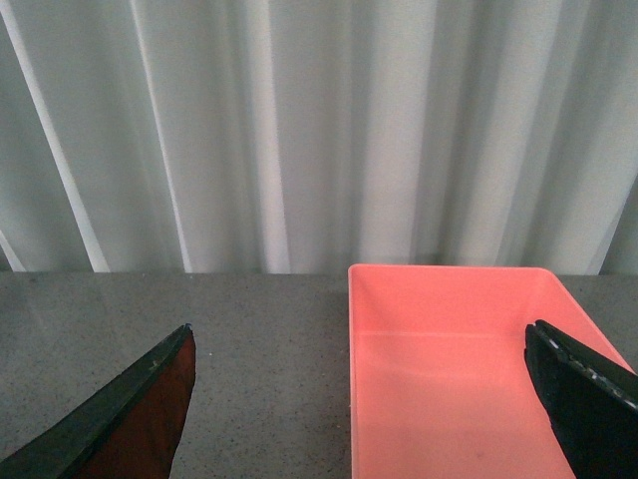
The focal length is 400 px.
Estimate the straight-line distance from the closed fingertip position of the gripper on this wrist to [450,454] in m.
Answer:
0.349

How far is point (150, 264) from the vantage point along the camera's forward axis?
27.67 inches

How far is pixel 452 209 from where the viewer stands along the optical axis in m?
0.630

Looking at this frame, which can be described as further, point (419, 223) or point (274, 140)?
point (419, 223)

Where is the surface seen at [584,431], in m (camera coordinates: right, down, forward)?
(0.055, 0.038, 0.081)

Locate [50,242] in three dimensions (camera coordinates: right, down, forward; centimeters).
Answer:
(-46.0, -0.3, 67.2)

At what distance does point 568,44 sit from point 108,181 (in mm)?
664

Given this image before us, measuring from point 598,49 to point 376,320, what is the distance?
0.446 metres

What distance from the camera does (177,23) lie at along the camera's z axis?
483mm

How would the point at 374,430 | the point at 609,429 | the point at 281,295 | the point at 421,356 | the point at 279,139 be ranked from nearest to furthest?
the point at 609,429, the point at 374,430, the point at 421,356, the point at 279,139, the point at 281,295

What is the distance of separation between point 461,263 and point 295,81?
0.385m

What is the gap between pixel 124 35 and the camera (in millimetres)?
520

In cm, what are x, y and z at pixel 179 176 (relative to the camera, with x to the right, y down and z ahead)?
(-20.2, -9.9, 57.3)

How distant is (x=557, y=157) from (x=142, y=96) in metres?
0.611

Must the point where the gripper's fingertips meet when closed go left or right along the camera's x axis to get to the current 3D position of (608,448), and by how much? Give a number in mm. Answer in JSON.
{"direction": "right", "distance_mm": 47}

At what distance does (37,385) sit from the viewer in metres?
0.458

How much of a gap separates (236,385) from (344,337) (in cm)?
15.0

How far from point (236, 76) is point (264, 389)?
41.0 centimetres

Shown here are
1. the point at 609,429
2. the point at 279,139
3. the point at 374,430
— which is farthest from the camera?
the point at 279,139

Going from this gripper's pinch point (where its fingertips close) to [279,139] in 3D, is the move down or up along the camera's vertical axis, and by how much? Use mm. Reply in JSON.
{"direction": "up", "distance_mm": 166}

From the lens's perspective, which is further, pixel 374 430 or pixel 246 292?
pixel 246 292

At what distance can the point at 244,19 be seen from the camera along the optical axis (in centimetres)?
48.9

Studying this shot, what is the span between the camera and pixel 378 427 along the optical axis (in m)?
0.403

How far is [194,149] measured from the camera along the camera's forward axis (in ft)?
1.856

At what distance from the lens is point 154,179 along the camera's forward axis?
2.052 ft

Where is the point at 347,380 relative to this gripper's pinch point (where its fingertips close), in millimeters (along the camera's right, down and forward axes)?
(25, 135, 359)

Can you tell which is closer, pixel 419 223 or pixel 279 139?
pixel 279 139
